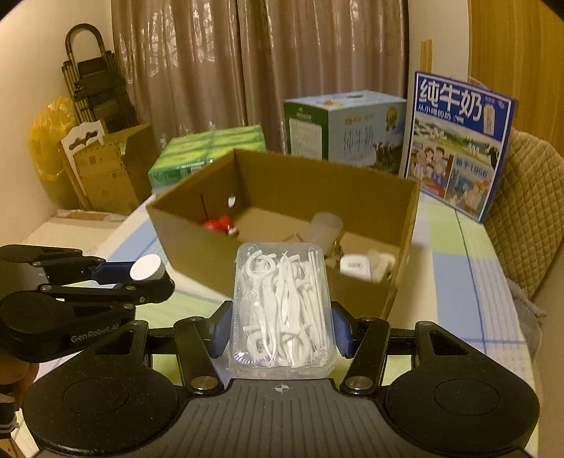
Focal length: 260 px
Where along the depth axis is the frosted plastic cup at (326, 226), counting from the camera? about 44.0 cm
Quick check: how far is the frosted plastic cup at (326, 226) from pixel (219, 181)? about 20.5 cm
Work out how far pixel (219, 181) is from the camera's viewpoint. about 45.9 cm
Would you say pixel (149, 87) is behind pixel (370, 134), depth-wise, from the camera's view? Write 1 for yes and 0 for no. 1
